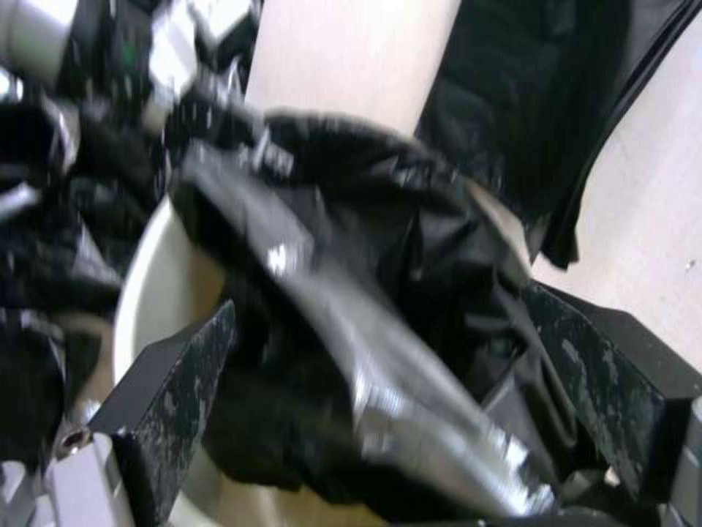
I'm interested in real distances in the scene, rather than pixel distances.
the point at (498, 122) ↔ the point at (545, 125) distance	5.7 cm
camera range to the point at (57, 182)	48.8 cm
the point at (619, 199) ↔ the point at (53, 151) distance	70.9 cm
the point at (57, 182)–the point at (99, 178) distance	8.7 cm
range to the point at (277, 69)	74.1 cm
